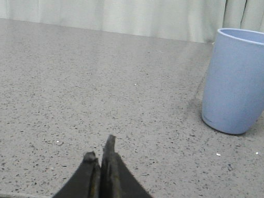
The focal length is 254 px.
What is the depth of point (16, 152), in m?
0.23
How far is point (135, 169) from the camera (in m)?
0.22
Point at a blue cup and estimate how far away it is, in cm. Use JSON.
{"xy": [238, 80], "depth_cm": 25.7}
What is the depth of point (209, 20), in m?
0.73
